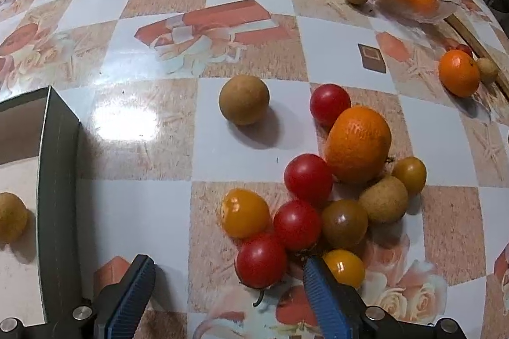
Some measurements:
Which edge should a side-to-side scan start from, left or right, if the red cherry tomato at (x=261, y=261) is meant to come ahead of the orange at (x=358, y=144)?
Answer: left
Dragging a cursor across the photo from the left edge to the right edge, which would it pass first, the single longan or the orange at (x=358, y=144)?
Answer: the single longan
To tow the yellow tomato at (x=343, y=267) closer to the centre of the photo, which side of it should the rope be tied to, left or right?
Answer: left
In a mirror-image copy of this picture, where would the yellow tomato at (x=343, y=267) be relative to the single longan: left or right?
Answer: left
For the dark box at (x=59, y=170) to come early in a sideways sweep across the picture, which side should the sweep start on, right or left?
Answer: left
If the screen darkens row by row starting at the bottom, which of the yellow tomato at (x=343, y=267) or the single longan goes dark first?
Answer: the yellow tomato
